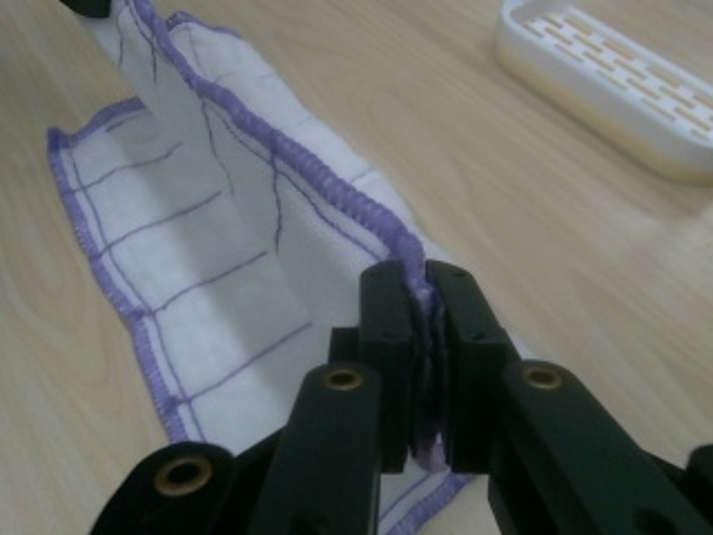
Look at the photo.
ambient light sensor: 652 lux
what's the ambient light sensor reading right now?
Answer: 652 lux
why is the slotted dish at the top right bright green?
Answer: it isn't green, the slotted part is white.
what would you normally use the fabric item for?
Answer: it's normally used for wiping or drying things, like dishes or surfaces.
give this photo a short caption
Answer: gripper pinching a folded white and purple cloth
Tell me the distance from the viewpoint to the cloth at (219, 224). Report lengths in mm. Use a full sentence.
Answer: The picture puts the cloth at (219, 224) at a depth of 239 mm.
Is pixel (522, 268) farther from the camera than the rack at (656, 94)?
Answer: no
